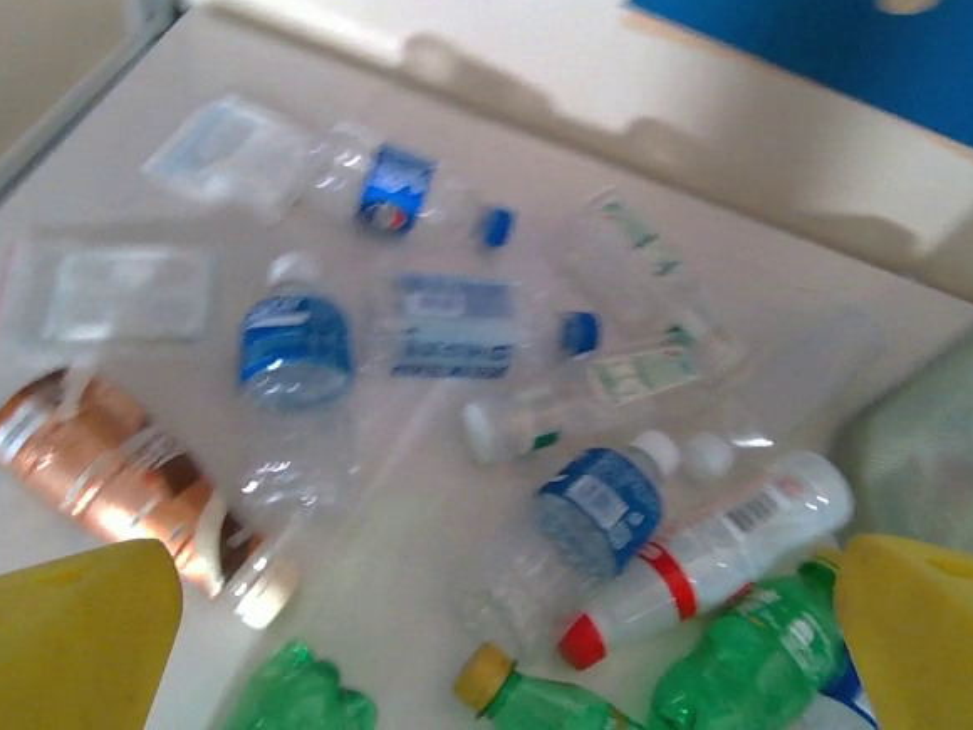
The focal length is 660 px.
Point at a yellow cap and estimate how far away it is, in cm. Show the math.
Position in the image: (482, 678)
Edge pixels: (464, 664), (501, 688)
Size in the image = √((501 - 464)² + (688 - 664)²) = 44 px
Actual size ≈ 2.1 cm
Depth = focal length · actual size / size in the image = 660 · 2.1 / 44 = 31.5 cm
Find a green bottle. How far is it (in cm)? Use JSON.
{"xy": [769, 653], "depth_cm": 34.7}
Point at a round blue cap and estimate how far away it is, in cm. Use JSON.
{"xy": [582, 328], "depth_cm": 45.0}
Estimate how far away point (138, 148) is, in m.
0.482
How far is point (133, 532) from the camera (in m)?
0.308
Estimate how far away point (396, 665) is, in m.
0.346
